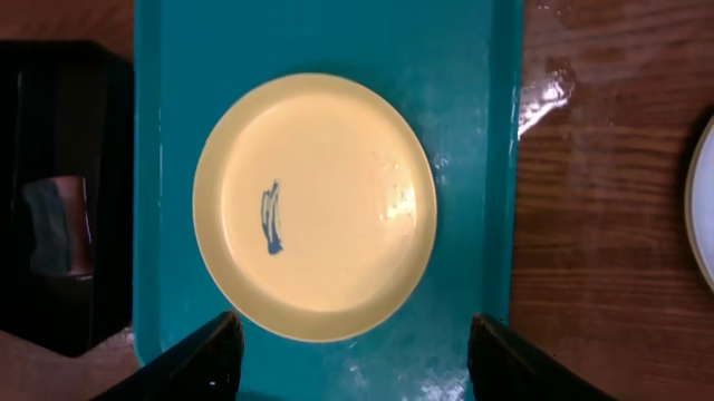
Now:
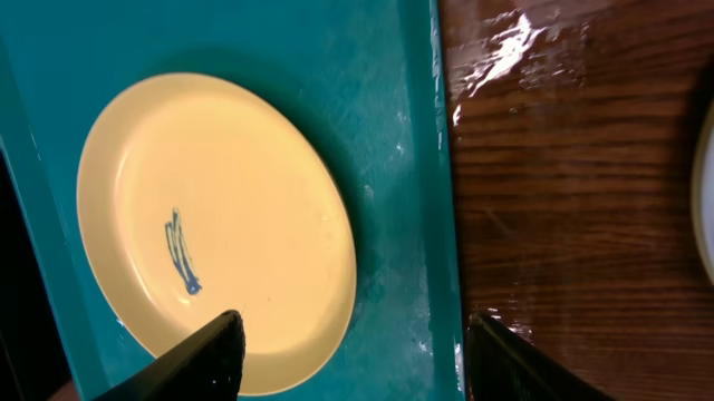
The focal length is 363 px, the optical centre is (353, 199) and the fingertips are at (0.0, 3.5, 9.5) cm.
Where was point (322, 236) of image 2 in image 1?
[403, 212]
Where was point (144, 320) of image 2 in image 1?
[224, 269]
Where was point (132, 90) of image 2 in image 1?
[269, 84]
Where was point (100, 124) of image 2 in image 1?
[234, 110]
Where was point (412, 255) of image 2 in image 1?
[473, 235]
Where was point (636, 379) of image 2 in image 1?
[638, 351]
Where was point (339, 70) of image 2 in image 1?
[436, 92]
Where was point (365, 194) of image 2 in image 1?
[441, 182]
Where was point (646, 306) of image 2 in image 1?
[649, 290]
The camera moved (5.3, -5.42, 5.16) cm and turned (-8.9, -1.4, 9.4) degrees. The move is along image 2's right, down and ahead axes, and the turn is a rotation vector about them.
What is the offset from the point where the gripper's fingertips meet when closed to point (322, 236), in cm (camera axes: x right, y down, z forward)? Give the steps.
In image 1: (403, 212)
Lens distortion: small
With the camera's turn undone = (403, 212) rotated by (8.9, 1.4, -9.4) degrees = (409, 146)
Shift in y = 146 − 236 = -90 px
Pixels from centre = 146 − 199 = -53 px
Depth = (focal length × move down − pixels from centre × move ahead) ÷ shift = (363 × (-5.42) − (-53) × 5.16) ÷ (-90) = (-1967.46 − (-273.48)) ÷ (-90) = -1693.98 ÷ (-90) = 18.8 cm
Right of the camera = (x − centre x) × depth ÷ focal length = (322 − 353) × 18.8 ÷ 363 = -1.6 cm
Down from the camera = (y − centre y) × depth ÷ focal length = (236 − 199) × 18.8 ÷ 363 = 1.9 cm
Offset = (right, down, depth) − fingertips = (-1.6, 1.9, 18.8) − (0.0, 3.5, 9.5) = (-1.6, -1.6, 9.3) cm
Between the fingers? no
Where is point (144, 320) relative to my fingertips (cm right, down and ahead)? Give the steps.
In image 1: (224, 269)
Lens distortion: small
With the camera's turn undone = (224, 269) rotated by (8.9, 1.4, -9.4) degrees = (245, 230)
Shift in x = 245 − 144 = 101 px
Pixels from centre = 245 − 353 = -108 px
Depth = (focal length × move right − pixels from centre × move ahead) ÷ shift = (363 × 5.3 − (-108) × 5.16) ÷ 101 = (1923.9 − (-557.28)) ÷ 101 = 2481.18 ÷ 101 = 24.6 cm
Right of the camera ≈ -14.3 cm
Down from the camera ≈ 8.3 cm
Offset = (right, down, depth) − fingertips = (-14.3, 8.3, 24.6) − (0.0, 3.5, 9.5) = (-14.3, 4.8, 15.1) cm
Between the fingers? no
